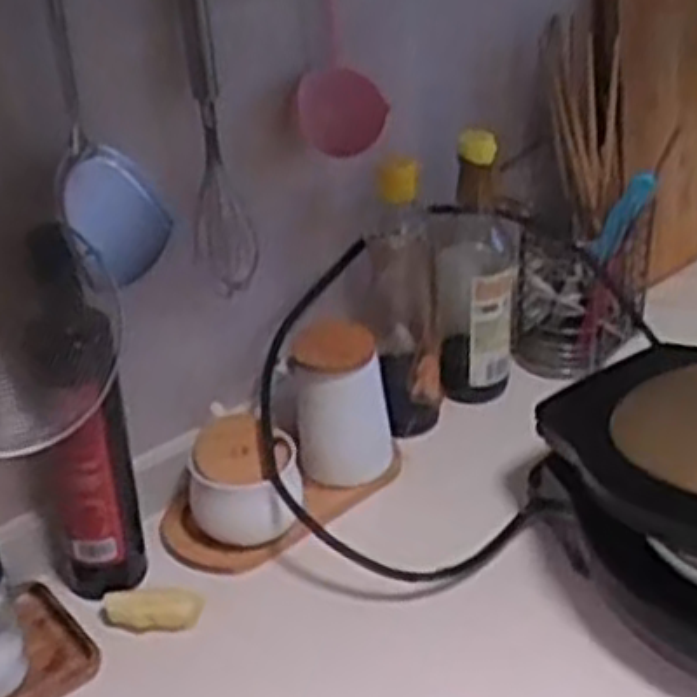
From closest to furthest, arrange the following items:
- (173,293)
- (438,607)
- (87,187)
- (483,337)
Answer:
(87,187)
(438,607)
(173,293)
(483,337)

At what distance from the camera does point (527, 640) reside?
0.780m

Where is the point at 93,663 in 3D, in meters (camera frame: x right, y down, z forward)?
(-0.176, 0.215, 0.777)

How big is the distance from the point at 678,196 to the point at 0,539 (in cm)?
76.9

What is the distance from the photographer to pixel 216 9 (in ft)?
2.460

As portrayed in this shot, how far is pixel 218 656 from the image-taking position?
2.587ft

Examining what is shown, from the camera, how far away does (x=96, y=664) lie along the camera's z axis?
77.6 cm

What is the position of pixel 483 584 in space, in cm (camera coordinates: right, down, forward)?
(9.5, 16.7, 81.5)

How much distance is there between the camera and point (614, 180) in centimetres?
103.4

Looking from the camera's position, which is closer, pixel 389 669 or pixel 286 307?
pixel 389 669

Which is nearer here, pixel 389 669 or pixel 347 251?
pixel 389 669

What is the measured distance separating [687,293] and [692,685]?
1.740 ft

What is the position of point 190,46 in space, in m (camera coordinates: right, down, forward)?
(-0.108, -0.207, 0.746)

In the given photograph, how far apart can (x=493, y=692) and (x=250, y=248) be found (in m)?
0.351

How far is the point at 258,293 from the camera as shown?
0.907 m

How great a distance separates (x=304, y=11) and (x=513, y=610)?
1.473ft

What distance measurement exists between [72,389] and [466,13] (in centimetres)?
51.1

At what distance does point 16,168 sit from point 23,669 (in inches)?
13.15

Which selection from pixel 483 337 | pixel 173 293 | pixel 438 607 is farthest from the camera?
pixel 483 337

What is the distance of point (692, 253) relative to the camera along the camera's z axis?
4.148 ft

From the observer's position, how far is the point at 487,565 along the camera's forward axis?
0.830m

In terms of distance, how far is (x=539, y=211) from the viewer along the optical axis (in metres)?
1.020

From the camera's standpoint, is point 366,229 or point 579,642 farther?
point 366,229
